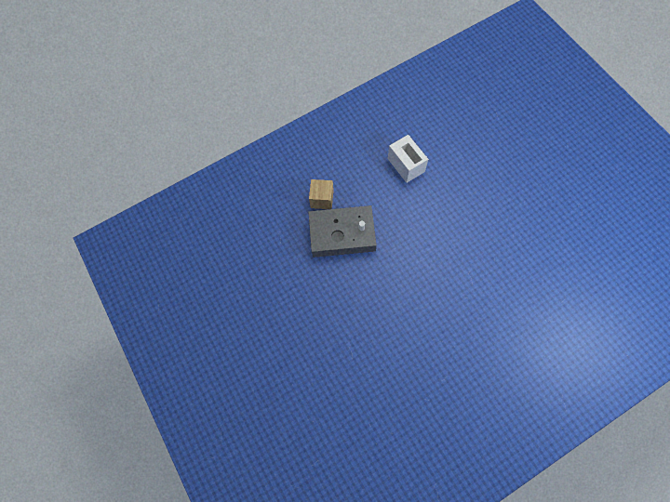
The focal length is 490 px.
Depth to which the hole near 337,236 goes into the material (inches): 0.3
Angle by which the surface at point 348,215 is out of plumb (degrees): 90
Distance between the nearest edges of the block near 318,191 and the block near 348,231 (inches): 0.6
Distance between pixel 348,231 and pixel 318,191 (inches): 4.2
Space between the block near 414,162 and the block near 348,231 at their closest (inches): 4.2
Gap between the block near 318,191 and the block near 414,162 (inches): 5.7
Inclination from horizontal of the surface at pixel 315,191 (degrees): 0
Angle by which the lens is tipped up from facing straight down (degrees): 20
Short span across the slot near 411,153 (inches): 0.8
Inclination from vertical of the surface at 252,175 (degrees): 90
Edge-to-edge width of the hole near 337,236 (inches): 1.0
